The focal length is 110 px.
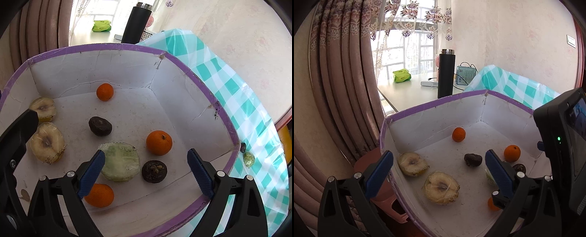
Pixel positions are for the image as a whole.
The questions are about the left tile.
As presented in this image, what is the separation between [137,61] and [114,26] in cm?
93.2

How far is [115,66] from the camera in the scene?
8.62 inches

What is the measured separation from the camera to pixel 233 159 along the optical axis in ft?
0.337

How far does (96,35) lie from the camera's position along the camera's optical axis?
46.5 cm

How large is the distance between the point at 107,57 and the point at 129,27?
0.680ft

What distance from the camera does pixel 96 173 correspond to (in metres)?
0.089

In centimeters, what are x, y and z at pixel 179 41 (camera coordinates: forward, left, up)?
(23.0, -8.4, 20.5)

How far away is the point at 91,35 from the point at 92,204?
28.64 inches

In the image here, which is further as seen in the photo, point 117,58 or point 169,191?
point 117,58

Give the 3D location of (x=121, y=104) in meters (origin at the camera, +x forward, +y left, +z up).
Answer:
(0.248, 0.058, 0.038)

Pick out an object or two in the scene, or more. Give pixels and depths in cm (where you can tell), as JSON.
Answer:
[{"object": "teal checked cloth", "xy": [237, 102], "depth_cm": 34.5}, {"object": "wrapped pale green slice", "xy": [121, 162], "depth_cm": 14.2}, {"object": "small green fruit", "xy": [248, 159]}]

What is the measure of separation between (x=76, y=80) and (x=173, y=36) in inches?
10.10

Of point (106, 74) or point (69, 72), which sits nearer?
point (69, 72)

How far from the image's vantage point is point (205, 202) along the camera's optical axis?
62mm

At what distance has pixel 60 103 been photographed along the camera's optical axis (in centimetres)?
19.7

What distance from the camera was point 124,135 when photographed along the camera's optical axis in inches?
8.23

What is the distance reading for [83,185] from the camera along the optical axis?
2.42 inches

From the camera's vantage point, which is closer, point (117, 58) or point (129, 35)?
point (117, 58)
